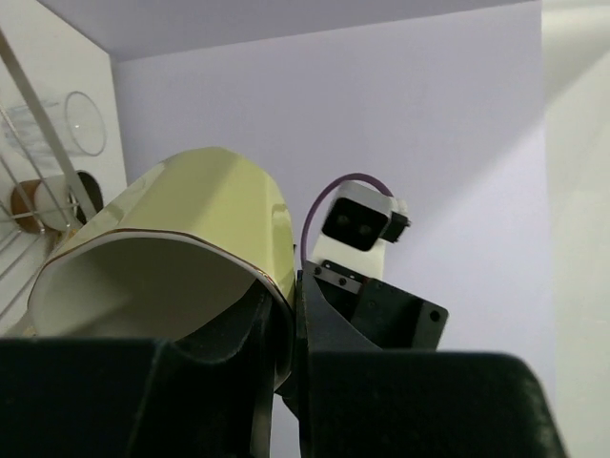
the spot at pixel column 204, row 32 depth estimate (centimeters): 71.3
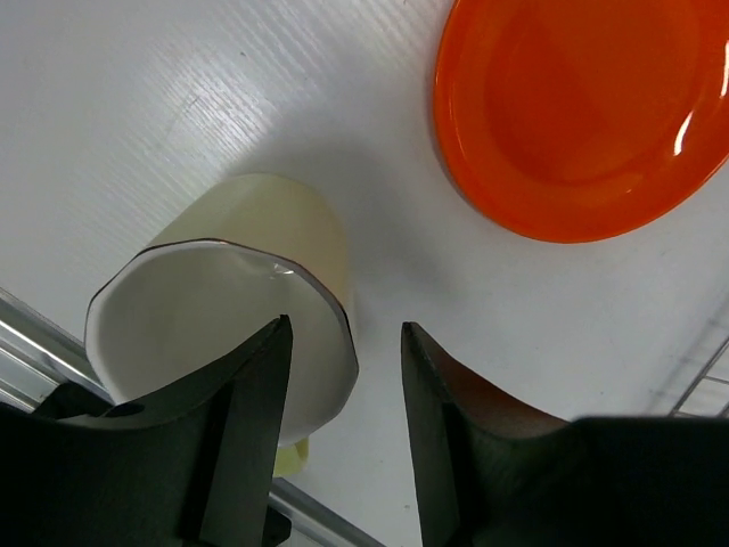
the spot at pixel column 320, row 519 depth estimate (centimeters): 34.7
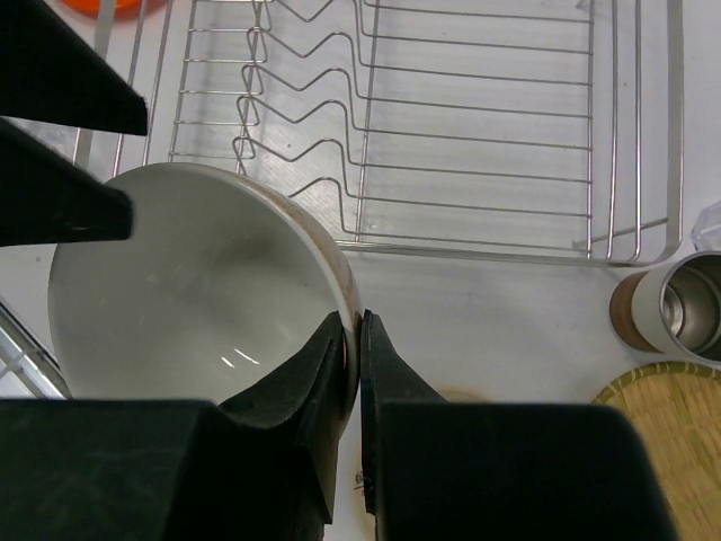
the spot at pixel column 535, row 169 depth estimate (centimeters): 39.6
